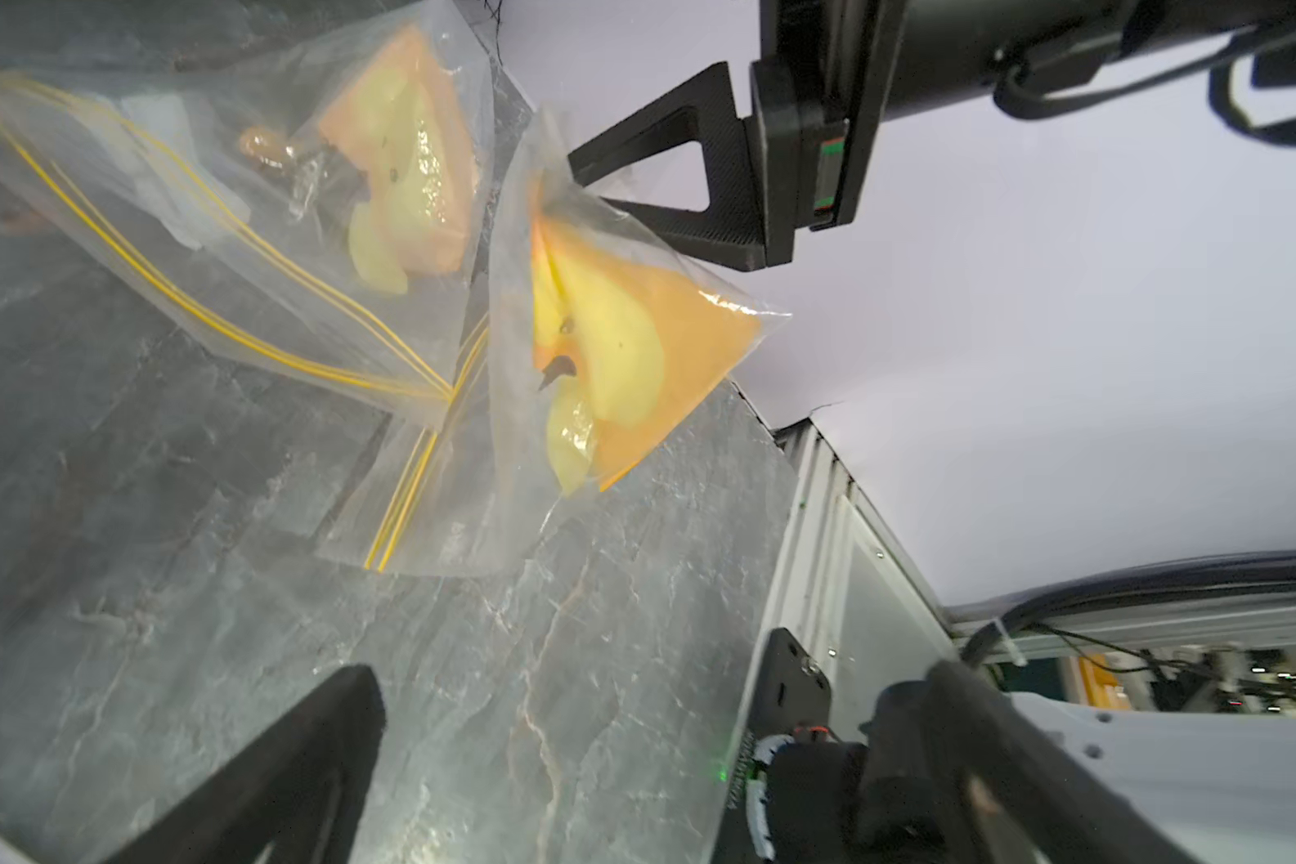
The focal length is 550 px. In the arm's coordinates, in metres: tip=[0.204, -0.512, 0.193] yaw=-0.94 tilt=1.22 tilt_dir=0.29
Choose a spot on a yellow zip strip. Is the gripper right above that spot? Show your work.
Yellow zip strip: at (34, 87)
Spot straight below the gripper: (325, 752)
Error right in the image ≈ -0.171 m
Error up in the image ≈ 0.195 m
Image right, in the arm's axes = (cos(yaw), sin(yaw)) = (cos(-0.94), sin(-0.94)) = (0.590, -0.808)
Image up, in the arm's axes = (-sin(yaw), cos(yaw)) = (0.808, 0.590)
Move = error right × image right + error up × image up = -0.171 × (0.590, -0.808) + 0.195 × (0.808, 0.590) = (0.057, 0.253) m
New position = tip + move = (0.204, -0.512) + (0.057, 0.253) = (0.261, -0.259) m
Length of the move = √(0.057² + 0.253²) = 0.259 m
Lined up (within 0.02 m)? 0.259 ≥ 0.02, so no
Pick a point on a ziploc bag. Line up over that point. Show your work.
Ziploc bag: at (612, 333)
Spot straight below the gripper: (325, 752)
Error right in the image ≈ 0.009 m
Error up in the image ≈ 0.095 m
Image right, in the arm's axes = (cos(yaw), sin(yaw)) = (cos(-0.94), sin(-0.94)) = (0.590, -0.808)
Image up, in the arm's axes = (-sin(yaw), cos(yaw)) = (0.808, 0.590)
Move = error right × image right + error up × image up = 0.009 × (0.590, -0.808) + 0.095 × (0.808, 0.590) = (0.082, 0.049) m
New position = tip + move = (0.204, -0.512) + (0.082, 0.049) = (0.286, -0.463) m
Length of the move = √(0.082² + 0.049²) = 0.096 m
Already lined up (within 0.02 m)? 0.096 ≥ 0.02, so no
